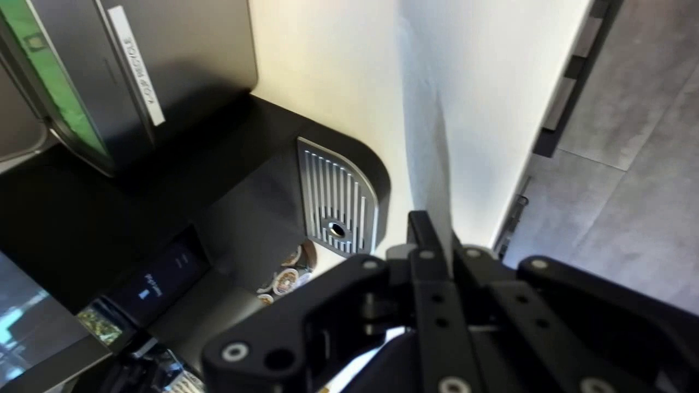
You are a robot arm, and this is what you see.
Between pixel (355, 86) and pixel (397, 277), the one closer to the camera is pixel (397, 277).
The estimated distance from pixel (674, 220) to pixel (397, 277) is 150.3 cm.
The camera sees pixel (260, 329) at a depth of 9.3 cm.
